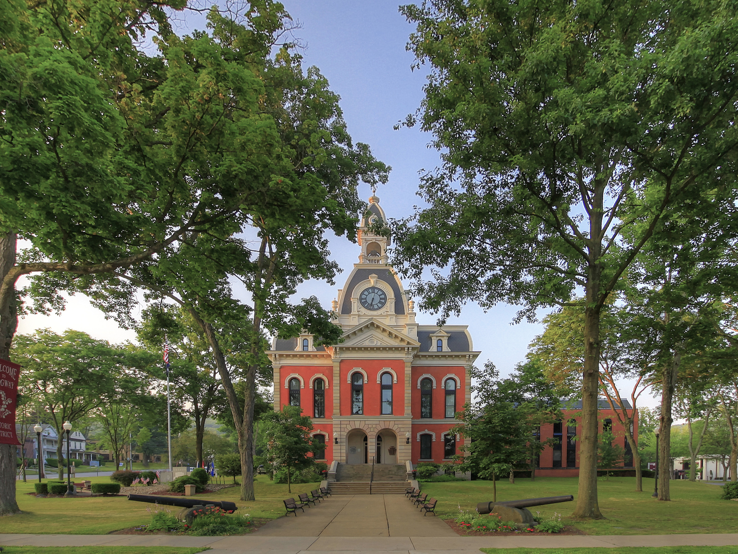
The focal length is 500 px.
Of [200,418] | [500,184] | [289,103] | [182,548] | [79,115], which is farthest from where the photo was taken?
[200,418]

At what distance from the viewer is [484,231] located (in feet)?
55.6

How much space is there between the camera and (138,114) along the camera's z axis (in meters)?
12.0

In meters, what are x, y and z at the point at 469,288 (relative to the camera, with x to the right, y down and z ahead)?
(3.57, 0.40, 17.62)

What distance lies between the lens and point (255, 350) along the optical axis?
20293 mm

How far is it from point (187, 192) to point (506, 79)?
8.97m

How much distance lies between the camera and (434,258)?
17.0 m

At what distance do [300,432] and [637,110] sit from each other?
23.4 m

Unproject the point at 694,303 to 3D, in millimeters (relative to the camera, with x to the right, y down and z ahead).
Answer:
(11837, 951, 17837)

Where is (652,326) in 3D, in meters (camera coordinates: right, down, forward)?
(10.25, 1.78, 17.78)

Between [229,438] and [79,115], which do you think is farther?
[229,438]

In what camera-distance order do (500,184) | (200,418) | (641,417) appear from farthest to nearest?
(641,417)
(200,418)
(500,184)

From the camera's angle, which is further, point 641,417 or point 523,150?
point 641,417

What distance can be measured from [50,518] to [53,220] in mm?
10644

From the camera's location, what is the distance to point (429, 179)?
1697 cm

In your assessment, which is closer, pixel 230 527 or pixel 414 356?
pixel 230 527

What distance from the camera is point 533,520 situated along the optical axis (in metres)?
13.8

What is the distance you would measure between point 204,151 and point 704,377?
2450cm

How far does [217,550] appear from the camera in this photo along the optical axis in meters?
10.5

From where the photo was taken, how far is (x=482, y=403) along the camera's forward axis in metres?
26.9

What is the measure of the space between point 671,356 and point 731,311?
8041 millimetres

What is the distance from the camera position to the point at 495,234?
55.6 ft

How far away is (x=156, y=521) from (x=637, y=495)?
957 inches
